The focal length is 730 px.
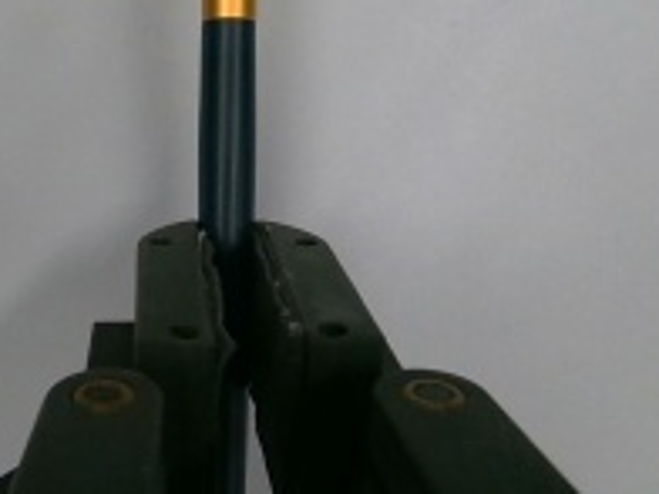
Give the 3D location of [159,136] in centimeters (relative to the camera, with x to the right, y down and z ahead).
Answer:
(-2.8, -1.8, 11.8)

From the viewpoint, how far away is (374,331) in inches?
3.10

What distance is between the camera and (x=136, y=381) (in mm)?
68

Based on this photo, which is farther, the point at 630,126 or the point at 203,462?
the point at 630,126

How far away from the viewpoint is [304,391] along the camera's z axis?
0.076 m

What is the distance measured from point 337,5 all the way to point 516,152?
3.9cm

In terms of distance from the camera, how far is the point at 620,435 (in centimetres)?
13.5

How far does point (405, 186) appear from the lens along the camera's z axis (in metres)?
0.128

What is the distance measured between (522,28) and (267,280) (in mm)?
73

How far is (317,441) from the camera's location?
0.254 feet

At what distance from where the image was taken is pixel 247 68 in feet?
0.295

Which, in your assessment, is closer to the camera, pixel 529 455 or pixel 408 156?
pixel 529 455

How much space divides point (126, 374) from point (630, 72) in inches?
4.19

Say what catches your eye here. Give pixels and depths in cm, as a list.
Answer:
- handle [230, 136]: 9.0 cm

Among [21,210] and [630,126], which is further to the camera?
[630,126]

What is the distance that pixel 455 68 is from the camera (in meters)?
0.131

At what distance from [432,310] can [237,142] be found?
53mm

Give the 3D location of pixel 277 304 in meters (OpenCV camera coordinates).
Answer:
(-0.006, 0.006, 0.082)
